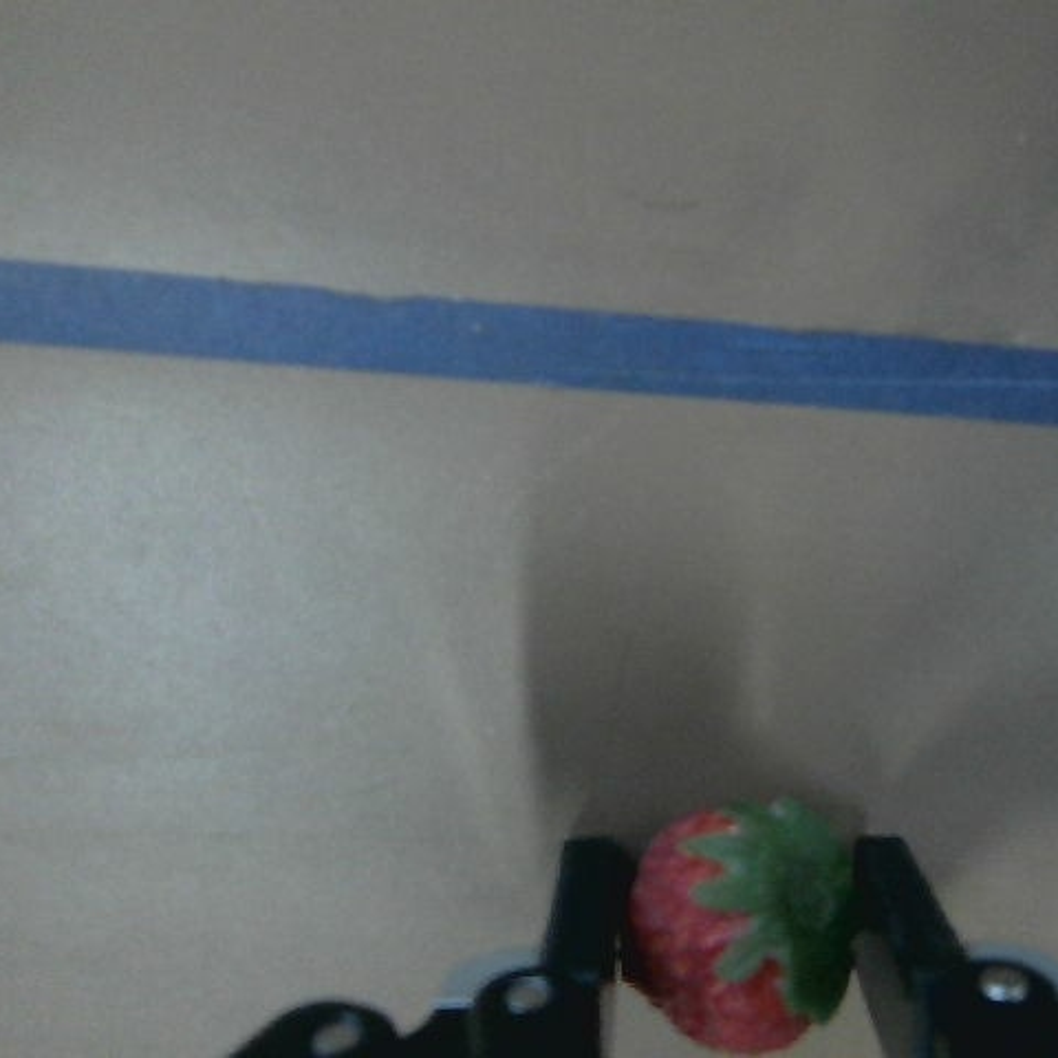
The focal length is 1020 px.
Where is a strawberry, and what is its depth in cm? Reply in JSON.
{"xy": [743, 891], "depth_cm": 12.8}
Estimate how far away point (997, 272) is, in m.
0.131
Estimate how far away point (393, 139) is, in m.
0.122
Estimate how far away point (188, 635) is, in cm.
13.8
